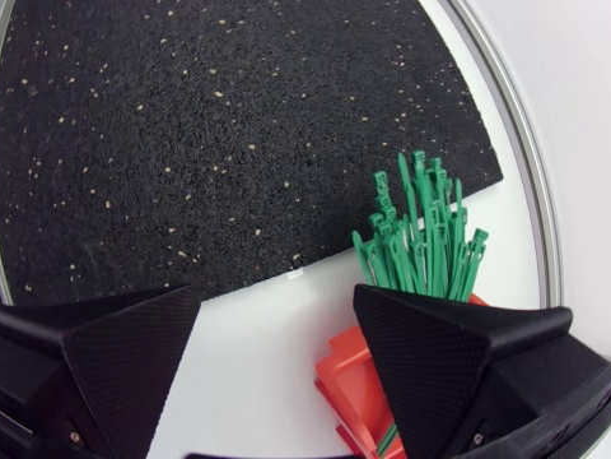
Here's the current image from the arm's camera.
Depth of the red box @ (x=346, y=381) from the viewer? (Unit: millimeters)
260 mm
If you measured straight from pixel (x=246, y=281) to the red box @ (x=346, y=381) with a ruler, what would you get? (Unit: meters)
0.15 m
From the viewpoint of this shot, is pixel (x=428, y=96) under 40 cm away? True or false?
true
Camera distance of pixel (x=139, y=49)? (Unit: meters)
0.21 m
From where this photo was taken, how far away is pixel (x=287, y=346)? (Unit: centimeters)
25 cm
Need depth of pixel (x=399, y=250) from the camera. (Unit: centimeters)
17 cm
